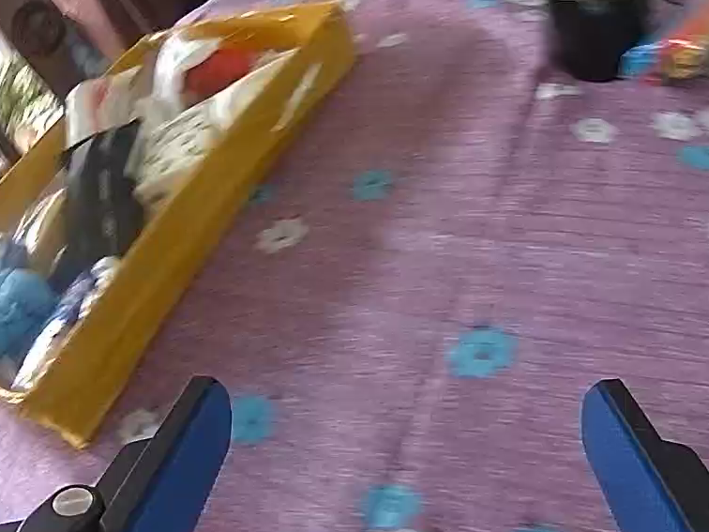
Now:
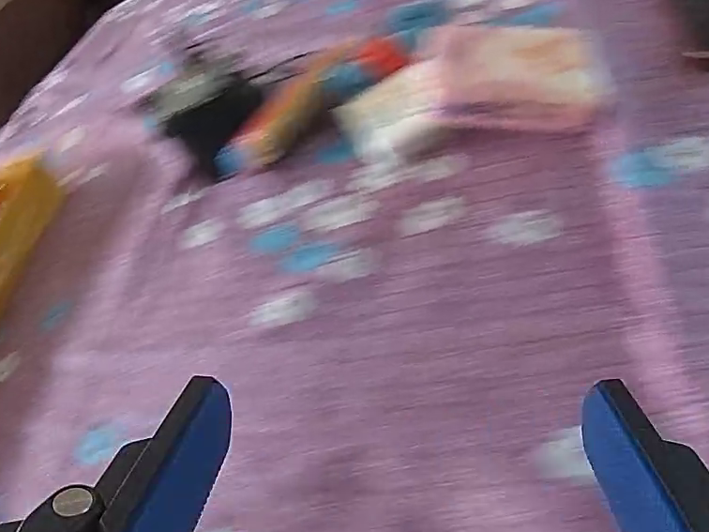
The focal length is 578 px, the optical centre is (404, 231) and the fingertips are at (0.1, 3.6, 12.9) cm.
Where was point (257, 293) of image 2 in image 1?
[694, 209]
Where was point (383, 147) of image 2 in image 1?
out of view
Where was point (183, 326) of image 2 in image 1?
[597, 227]
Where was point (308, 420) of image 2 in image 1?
out of view
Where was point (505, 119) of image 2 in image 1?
out of view
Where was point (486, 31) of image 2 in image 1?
out of view
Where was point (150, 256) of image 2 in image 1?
[520, 141]
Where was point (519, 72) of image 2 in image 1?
out of view
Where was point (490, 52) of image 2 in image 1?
out of view
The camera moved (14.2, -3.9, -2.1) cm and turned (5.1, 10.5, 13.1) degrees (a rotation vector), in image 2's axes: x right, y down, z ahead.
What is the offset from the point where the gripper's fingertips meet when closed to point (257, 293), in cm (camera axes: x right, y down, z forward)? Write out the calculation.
Match in image 1: (694, 209)
Lens distortion: too large to triangulate
Estimated depth ≈ 25.5 cm
Right of the camera ≈ -6.7 cm
Down from the camera ≈ 2.8 cm
From the fingertips = (right, down, depth) - fingertips = (-6.7, 2.8, 25.5) - (0.1, 3.6, 12.9) = (-6.8, -0.8, 12.6) cm
Is that point where the fingertips would close? no
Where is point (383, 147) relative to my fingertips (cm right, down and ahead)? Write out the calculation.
Match in image 1: out of view, so can't triangulate
Estimated depth ≈ 26.9 cm
Right of the camera = (x - centre x) × depth / focal length = (383 - 404) × 26.9 / 578 = -1.0 cm
Down from the camera = (y - centre y) × depth / focal length = (147 - 231) × 26.9 / 578 = -3.9 cm
From the fingertips = (right, down, depth) - fingertips = (-1.0, -3.9, 26.9) - (0.1, 3.6, 12.9) = (-1.1, -7.5, 14.0) cm
Is that point where the fingertips would close? no
